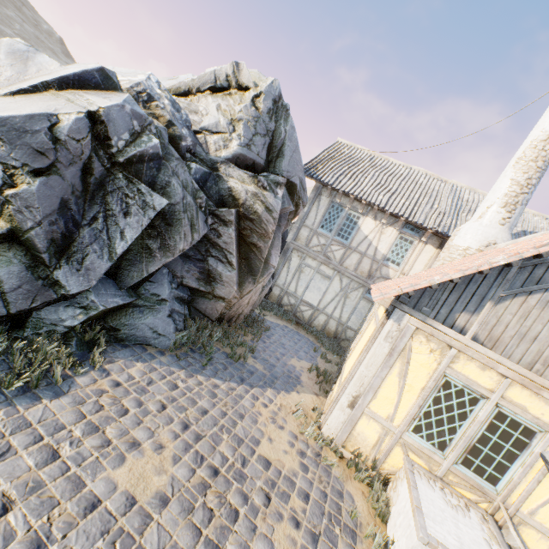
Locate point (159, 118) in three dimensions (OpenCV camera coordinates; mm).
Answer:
(-2653, -3607, 6359)

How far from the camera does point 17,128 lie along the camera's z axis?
4.07m

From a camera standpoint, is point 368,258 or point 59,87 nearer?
point 59,87

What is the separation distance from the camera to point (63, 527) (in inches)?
98.8

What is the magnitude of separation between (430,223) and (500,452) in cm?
779

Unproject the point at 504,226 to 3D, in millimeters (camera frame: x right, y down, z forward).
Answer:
(7447, -1539, 8875)

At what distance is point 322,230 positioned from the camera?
11.9m

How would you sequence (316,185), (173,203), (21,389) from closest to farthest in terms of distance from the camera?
(21,389)
(173,203)
(316,185)

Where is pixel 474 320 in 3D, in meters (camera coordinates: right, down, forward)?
(3.41, 0.78, 4.67)

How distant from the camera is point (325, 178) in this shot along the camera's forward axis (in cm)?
1141

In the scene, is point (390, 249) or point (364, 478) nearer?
point (364, 478)

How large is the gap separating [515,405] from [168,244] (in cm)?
689

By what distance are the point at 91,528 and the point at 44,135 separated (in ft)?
16.8

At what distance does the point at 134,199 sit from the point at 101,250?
113cm

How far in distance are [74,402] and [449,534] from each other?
17.5ft

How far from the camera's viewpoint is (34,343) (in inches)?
162

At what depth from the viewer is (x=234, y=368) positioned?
6344 millimetres

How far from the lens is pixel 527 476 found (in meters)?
4.41

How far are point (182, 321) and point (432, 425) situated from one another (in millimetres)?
5506

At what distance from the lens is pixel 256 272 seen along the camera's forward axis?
8.16 metres

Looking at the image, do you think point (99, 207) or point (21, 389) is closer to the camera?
point (21, 389)

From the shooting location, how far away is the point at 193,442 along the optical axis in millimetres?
4004

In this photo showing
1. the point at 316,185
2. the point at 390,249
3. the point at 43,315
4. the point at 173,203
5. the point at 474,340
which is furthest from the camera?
the point at 316,185
